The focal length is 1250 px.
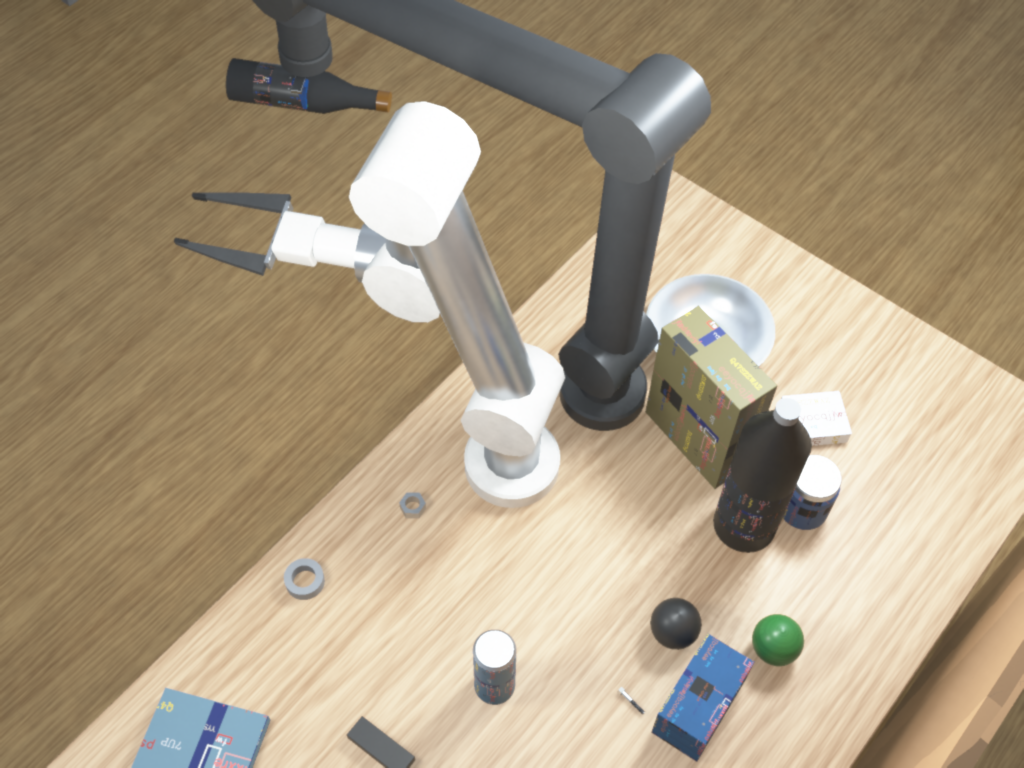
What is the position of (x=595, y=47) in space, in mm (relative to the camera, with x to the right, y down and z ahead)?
(215, -866, 3226)

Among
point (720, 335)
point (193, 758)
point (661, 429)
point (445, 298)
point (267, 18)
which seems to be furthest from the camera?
point (267, 18)

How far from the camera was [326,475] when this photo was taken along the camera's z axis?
2.553 m

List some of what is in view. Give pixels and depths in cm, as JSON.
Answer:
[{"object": "nut", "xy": [413, 512], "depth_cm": 173.3}, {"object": "jar", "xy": [814, 494], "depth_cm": 166.3}]

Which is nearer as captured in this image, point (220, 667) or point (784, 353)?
point (220, 667)

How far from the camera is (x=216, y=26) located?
10.671 ft

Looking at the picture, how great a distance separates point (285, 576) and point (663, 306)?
27.37 inches

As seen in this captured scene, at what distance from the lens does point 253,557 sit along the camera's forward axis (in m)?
2.455

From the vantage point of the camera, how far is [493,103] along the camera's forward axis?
10.223ft

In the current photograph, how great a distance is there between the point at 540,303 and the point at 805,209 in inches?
48.04

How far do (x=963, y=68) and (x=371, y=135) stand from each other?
1515 millimetres

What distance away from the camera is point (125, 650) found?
235.1cm

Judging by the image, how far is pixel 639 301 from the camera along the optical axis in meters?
1.610

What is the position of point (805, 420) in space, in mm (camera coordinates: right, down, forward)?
(423, 53, 1807)

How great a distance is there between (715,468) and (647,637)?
254 mm

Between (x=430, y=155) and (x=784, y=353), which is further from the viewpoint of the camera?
(x=784, y=353)

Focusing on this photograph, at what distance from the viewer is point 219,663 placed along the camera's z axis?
1633mm

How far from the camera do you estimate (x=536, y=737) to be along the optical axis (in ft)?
5.201
